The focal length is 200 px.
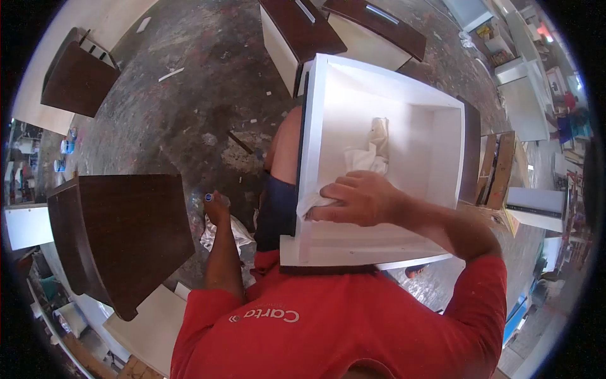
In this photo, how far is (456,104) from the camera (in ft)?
1.003

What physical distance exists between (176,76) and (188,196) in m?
0.703

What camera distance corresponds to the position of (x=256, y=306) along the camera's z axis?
227 millimetres

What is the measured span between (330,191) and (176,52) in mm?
1284

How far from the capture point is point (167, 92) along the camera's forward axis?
823 millimetres

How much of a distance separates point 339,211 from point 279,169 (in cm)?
20.7

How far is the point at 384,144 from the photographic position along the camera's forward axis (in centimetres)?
39.2

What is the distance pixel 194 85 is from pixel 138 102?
43.6 centimetres

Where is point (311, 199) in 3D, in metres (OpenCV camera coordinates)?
(0.016, 0.023, 0.294)

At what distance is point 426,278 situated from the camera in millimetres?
983

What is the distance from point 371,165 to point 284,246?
226 mm

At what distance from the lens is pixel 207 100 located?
0.840 m

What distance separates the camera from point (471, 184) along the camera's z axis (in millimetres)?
651

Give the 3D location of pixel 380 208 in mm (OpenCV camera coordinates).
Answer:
(118, 35, 273)

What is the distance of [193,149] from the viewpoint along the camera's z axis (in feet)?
2.818

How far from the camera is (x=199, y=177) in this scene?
2.826 ft

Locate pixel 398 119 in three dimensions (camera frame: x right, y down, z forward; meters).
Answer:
(0.226, -0.153, 0.396)
